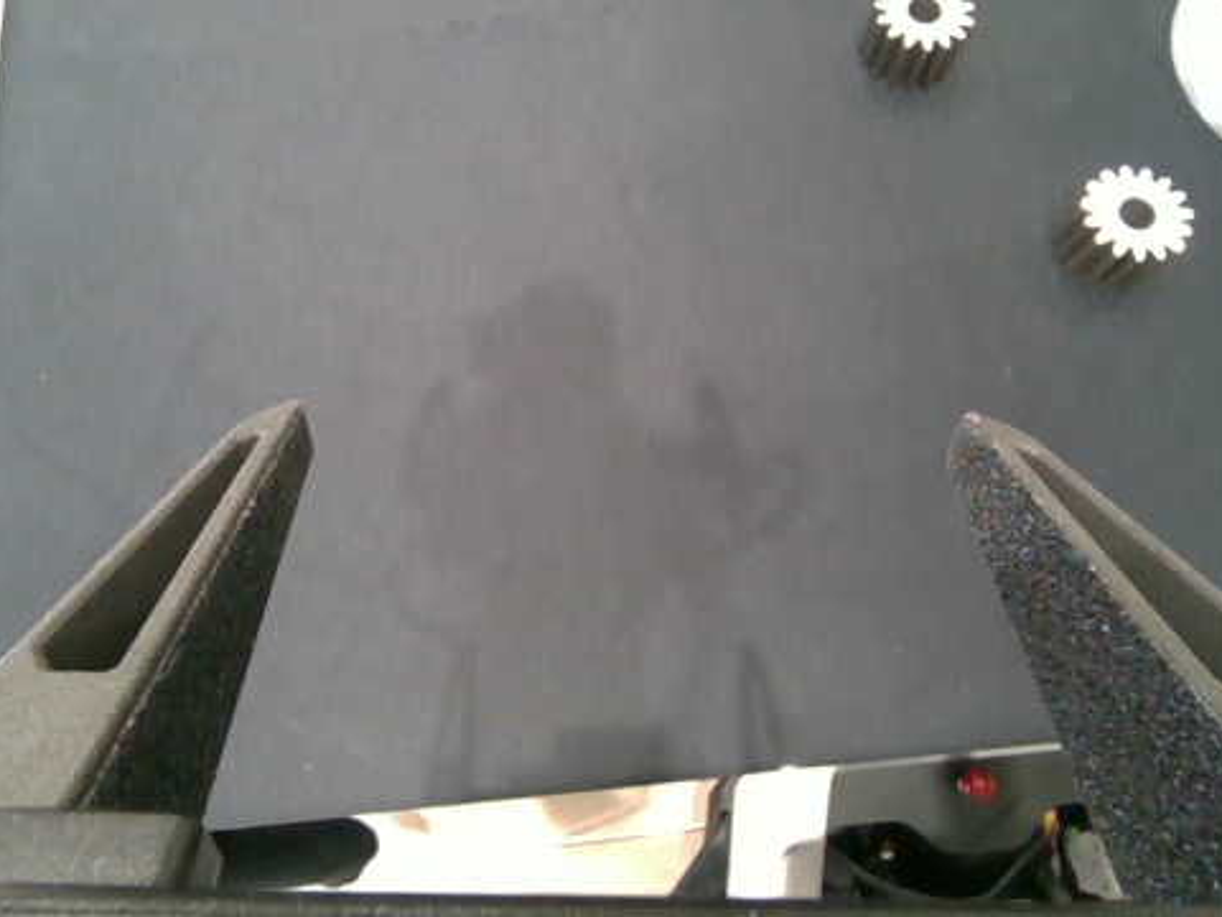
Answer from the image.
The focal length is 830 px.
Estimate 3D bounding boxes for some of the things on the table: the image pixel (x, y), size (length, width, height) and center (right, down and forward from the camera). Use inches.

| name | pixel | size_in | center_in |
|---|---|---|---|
| small metal gear | [1126, 222] | [1.6, 1.6, 1.0] | [8.3, -3.7, 14.0] |

